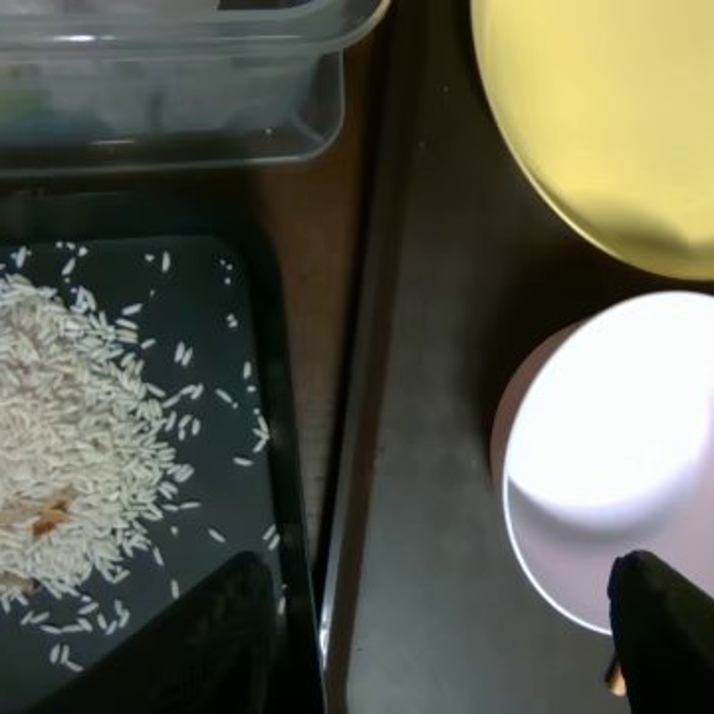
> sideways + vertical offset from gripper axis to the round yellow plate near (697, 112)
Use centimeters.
10.4cm to the right, 4.8cm up
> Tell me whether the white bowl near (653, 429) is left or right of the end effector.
Right
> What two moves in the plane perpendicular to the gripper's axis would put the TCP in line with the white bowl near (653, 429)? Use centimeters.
9.0cm to the right, 7.3cm down
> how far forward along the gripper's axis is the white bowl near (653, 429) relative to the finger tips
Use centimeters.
15.9cm
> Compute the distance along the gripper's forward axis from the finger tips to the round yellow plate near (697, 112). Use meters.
0.205m
